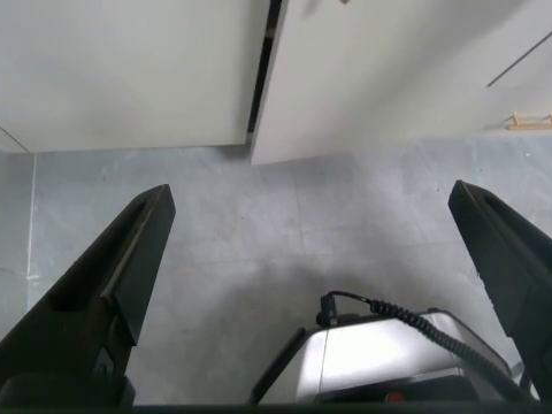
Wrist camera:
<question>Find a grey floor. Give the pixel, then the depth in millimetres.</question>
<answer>(299, 219), 843 millimetres</answer>
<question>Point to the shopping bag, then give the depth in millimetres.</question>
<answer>I can't spot any shopping bag.</answer>
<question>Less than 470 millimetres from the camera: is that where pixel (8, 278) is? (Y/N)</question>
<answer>N</answer>
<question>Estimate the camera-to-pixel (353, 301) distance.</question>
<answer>807 millimetres</answer>
